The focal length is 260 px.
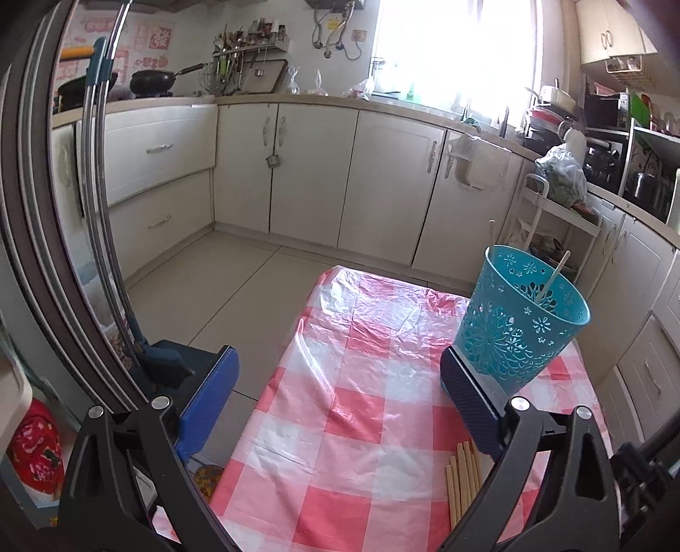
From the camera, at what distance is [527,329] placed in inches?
6.57

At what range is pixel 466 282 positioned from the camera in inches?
46.48

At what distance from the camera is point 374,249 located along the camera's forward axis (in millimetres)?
1229

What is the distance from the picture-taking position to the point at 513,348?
0.595 feet

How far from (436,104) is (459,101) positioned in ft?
0.497

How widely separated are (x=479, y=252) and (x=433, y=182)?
15.27 inches

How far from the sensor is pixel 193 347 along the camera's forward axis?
2.383 feet

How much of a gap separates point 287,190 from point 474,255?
3.037ft

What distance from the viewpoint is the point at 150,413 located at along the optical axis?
57 millimetres

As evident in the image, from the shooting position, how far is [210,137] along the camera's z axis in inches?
41.43

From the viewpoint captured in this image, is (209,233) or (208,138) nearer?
(208,138)

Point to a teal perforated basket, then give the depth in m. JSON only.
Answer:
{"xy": [523, 327], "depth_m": 0.170}

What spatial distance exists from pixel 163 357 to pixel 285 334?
470 mm

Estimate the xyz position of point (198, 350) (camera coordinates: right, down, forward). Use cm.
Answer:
(-44.6, 23.8, 72.6)

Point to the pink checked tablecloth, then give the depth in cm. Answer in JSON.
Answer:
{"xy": [361, 382], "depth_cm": 26.5}

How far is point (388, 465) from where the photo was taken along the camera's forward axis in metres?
0.187

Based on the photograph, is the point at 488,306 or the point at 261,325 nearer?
the point at 488,306

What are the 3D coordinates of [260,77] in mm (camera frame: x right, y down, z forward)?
(-484, -1235, 1231)

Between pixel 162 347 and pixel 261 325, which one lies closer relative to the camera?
pixel 162 347
